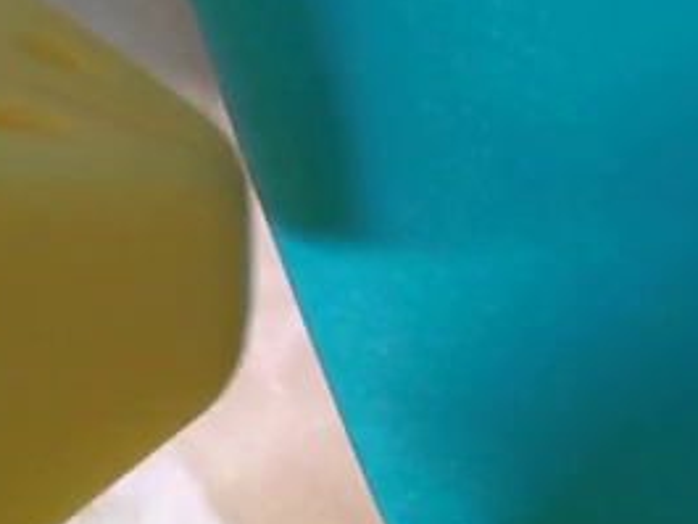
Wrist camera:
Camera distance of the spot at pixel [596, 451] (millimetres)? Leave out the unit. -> 80
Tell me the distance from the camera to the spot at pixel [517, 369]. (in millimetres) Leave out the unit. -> 83
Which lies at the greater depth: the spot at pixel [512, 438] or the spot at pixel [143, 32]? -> spot at pixel [143, 32]
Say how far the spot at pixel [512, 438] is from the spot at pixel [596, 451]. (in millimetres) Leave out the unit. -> 8
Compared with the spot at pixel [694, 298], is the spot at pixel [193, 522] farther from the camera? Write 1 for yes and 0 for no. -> 1
